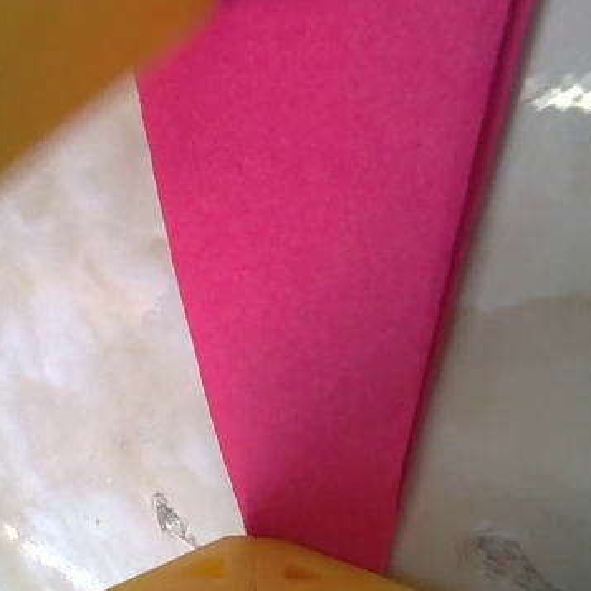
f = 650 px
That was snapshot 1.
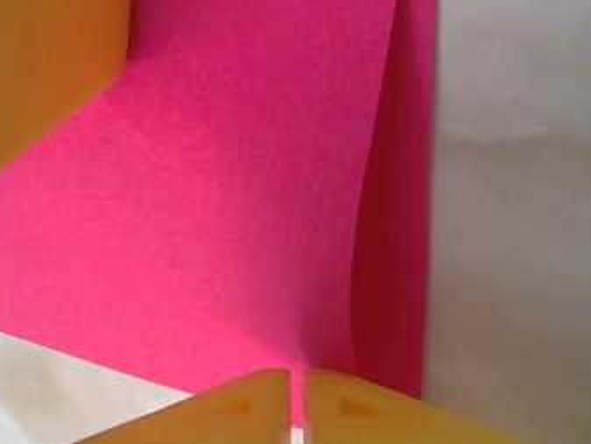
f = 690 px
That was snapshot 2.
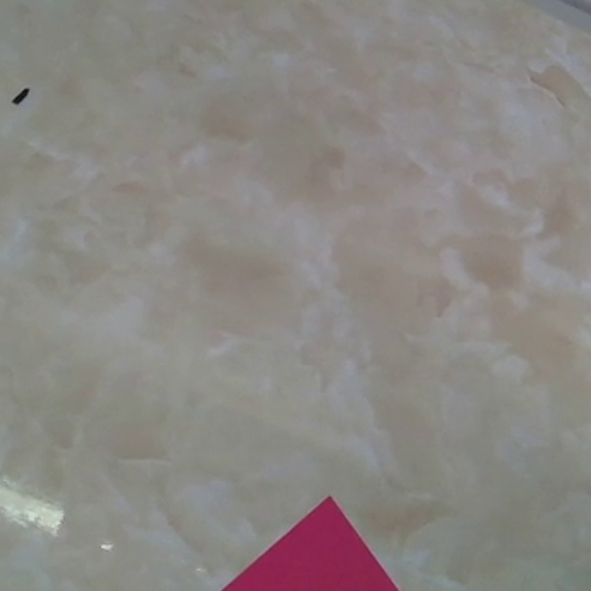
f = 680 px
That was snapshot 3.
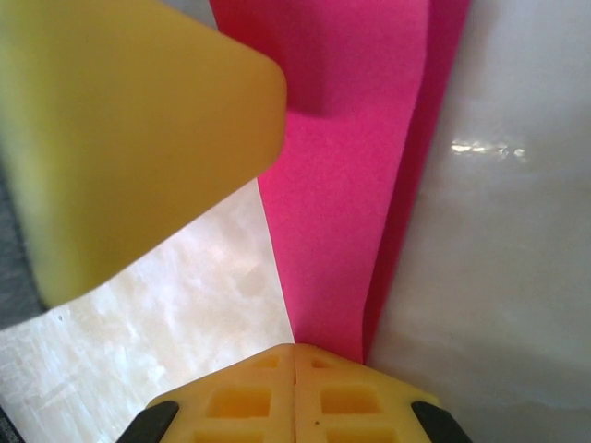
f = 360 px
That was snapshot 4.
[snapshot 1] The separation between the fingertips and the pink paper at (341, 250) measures 0.051 m.
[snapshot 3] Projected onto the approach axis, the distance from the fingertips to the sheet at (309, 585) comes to 0.127 m.
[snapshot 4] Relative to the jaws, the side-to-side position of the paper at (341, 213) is 0.009 m right.
